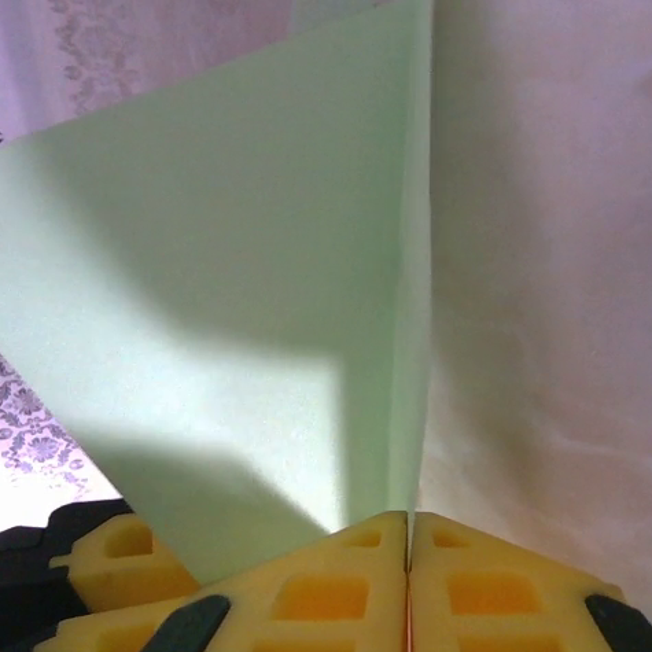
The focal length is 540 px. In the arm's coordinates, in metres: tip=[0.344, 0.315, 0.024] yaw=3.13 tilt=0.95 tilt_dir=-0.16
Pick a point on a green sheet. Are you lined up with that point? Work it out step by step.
Green sheet: pixel (242, 247)
Spot straight below the gripper: (464, 512)
Gap right in the image ≈ -0.026 m
Gap up in the image ≈ 0.050 m
Image right, in the arm's axes = (cos(yaw), sin(yaw)) = (cos(3.13), sin(3.13)) = (-1.000, 0.012)
Image up, in the arm's axes = (-sin(yaw), cos(yaw)) = (-0.012, -1.000)
Move = gap right × image right + gap up × image up = -0.026 × (-1.000, 0.012) + 0.050 × (-0.012, -1.000) = (0.025, -0.050) m
New position = tip + move = (0.344, 0.315) + (0.025, -0.050) = (0.369, 0.265) m
Length of the move = √(0.025² + (-0.050)²) = 0.056 m
Lined up (within 0.02 m)? 0.056 ≥ 0.02, so no
